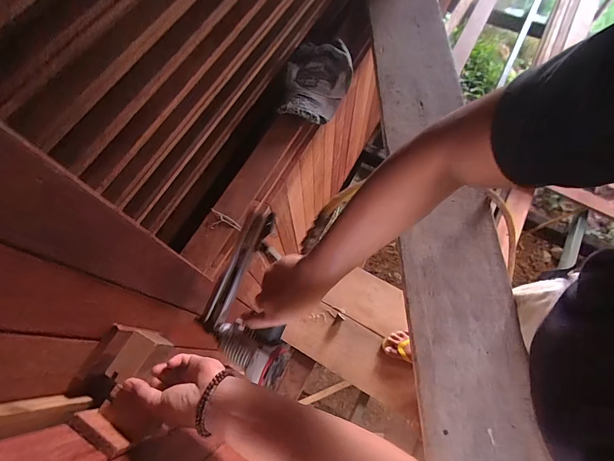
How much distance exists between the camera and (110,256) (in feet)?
1.123

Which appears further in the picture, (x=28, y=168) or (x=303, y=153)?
(x=303, y=153)

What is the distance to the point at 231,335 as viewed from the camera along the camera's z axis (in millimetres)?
503

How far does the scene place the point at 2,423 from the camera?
0.289 m

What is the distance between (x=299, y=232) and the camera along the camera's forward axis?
996mm

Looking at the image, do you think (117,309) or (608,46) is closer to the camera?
(608,46)

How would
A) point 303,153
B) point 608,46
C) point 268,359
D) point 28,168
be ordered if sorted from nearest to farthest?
point 608,46, point 28,168, point 268,359, point 303,153

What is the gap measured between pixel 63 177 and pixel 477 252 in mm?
626

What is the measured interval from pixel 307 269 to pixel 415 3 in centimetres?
77.6

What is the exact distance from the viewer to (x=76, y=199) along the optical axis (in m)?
0.274

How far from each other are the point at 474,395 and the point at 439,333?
0.103 m

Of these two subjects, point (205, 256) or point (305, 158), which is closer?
point (205, 256)

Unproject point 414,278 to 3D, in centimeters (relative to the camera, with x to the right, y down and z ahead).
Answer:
(19.8, 8.9, 59.4)

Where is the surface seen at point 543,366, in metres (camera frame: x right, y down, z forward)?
(0.238, 0.137, 0.325)

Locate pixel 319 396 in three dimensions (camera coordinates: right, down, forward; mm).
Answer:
(71, 944, 1832)

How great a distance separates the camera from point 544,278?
562mm

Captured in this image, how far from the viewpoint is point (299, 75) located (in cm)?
77.5

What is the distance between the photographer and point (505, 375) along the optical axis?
1.733 ft

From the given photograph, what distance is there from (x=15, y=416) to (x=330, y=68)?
2.635 ft

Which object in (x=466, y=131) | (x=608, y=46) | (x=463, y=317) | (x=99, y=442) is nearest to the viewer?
(x=608, y=46)

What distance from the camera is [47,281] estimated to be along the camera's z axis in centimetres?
28.6

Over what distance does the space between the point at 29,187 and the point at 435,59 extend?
836mm

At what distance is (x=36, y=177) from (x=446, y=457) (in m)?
0.618
